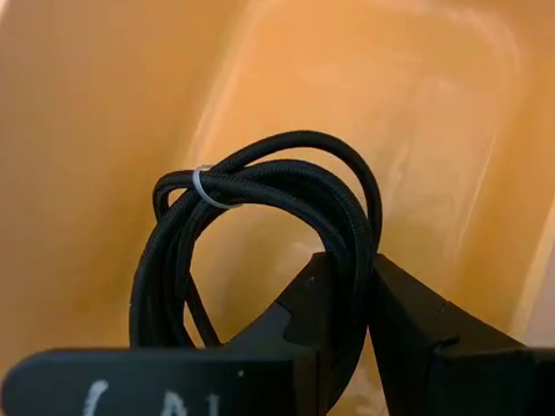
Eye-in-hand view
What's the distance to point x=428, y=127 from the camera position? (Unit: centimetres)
12.5

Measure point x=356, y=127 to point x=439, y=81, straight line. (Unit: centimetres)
3.3

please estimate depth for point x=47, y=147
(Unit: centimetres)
10.8

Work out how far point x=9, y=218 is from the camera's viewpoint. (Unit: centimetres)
10.3

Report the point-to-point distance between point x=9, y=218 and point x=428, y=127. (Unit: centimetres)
12.7

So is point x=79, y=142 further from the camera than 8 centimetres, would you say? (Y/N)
Y.

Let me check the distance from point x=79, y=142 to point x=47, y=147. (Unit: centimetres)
0.9

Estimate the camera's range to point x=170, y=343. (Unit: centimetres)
10.8

